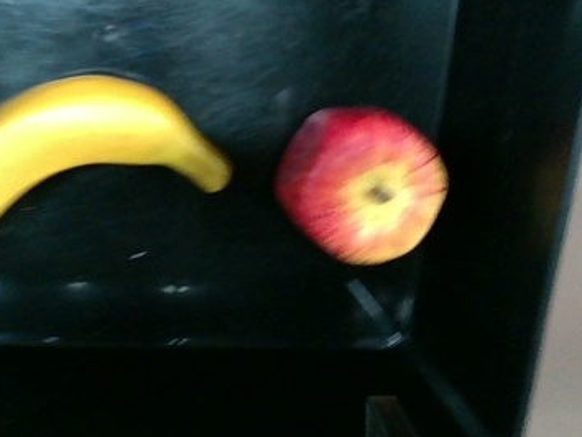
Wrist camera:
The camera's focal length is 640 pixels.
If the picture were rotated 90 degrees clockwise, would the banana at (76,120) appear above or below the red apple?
above
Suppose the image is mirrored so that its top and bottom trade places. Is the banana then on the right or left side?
left
